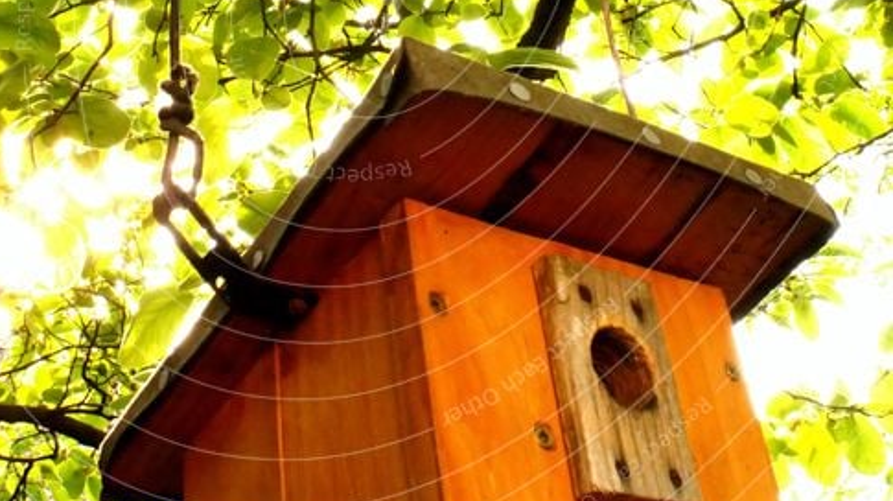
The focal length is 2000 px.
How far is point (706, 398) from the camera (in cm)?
83.6
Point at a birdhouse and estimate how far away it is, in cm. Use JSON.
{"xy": [488, 428], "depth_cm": 73.6}
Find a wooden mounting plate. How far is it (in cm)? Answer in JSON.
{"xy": [615, 389], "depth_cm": 80.8}
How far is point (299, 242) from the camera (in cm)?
79.6
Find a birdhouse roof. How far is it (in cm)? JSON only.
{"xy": [494, 185], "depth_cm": 79.5}
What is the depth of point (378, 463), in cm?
75.3
